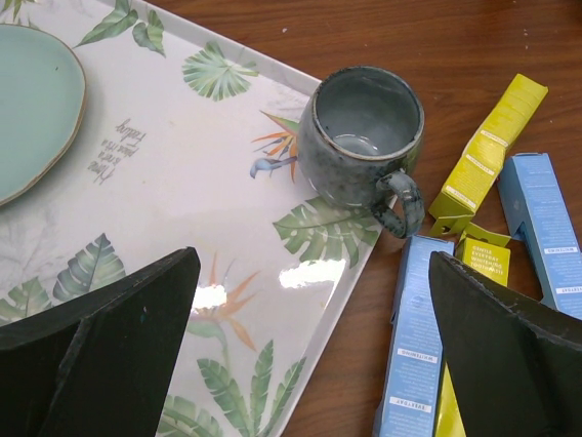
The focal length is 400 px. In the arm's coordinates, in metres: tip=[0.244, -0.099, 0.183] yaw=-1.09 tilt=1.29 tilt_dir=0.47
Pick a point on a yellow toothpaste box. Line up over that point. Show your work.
Yellow toothpaste box: pixel (469, 181)
Going straight down, the gripper lands at: (311, 323)
Offset right in the picture ≈ 0.124 m
Offset up in the picture ≈ 0.104 m
Picture right, in the arm's axes = (cos(yaw), sin(yaw)) = (cos(-1.09), sin(-1.09)) = (0.462, -0.887)
Picture up, in the arm's axes = (-sin(yaw), cos(yaw)) = (0.887, 0.462)
Move = offset right × picture right + offset up × picture up = 0.124 × (0.462, -0.887) + 0.104 × (0.887, 0.462) = (0.150, -0.062) m
New position = tip + move = (0.244, -0.099) + (0.150, -0.062) = (0.394, -0.161) m
Length of the move = √(0.150² + (-0.062)²) = 0.162 m
Lined up before moving (within 0.02 m)? 0.162 ≥ 0.02, so no
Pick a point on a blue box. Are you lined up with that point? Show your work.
Blue box: pixel (406, 413)
Going straight down, the gripper lands at: (311, 323)
Offset right in the picture ≈ 0.062 m
Offset up in the picture ≈ -0.059 m
Picture right, in the arm's axes = (cos(yaw), sin(yaw)) = (cos(-1.09), sin(-1.09)) = (0.462, -0.887)
Picture up, in the arm's axes = (-sin(yaw), cos(yaw)) = (0.887, 0.462)
Move = offset right × picture right + offset up × picture up = 0.062 × (0.462, -0.887) + (-0.059) × (0.887, 0.462) = (-0.024, -0.082) m
New position = tip + move = (0.244, -0.099) + (-0.024, -0.082) = (0.220, -0.181) m
Length of the move = √((-0.024)² + (-0.082)²) = 0.085 m
Lined up (within 0.02 m)? 0.085 ≥ 0.02, so no
